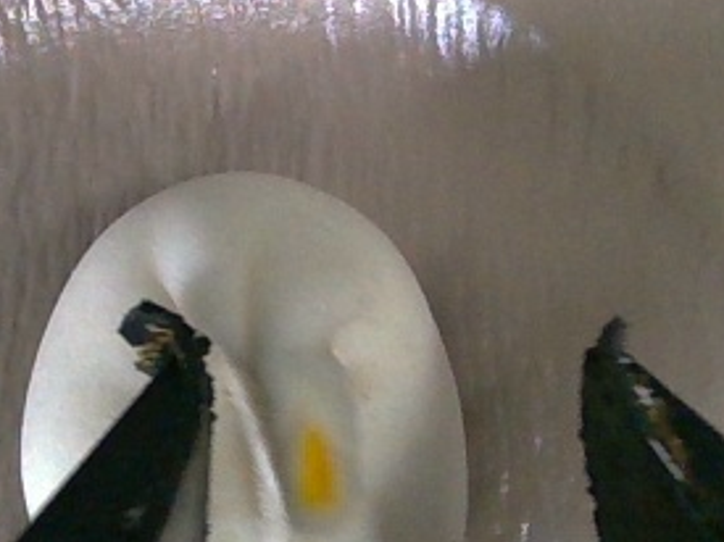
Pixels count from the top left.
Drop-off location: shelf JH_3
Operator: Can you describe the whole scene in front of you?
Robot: A whitish, rounded object with soft folds and a small yellow patch lies on a brownish-grey surface with faint streaks. Your two dark gripper fingers reach in from the bottom, the left one overlapping the object in view and the right one over bare surface. Bright light reflects off the surface along the top.
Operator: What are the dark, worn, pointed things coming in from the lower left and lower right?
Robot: They look like the two fingers of your own gripper.
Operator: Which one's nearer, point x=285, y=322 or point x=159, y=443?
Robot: Point x=159, y=443
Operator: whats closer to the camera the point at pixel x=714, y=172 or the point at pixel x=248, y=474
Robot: The point at pixel x=248, y=474
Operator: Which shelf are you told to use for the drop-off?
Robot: Shelf JH_3
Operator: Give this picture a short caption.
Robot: Gripper over a pale rounded object
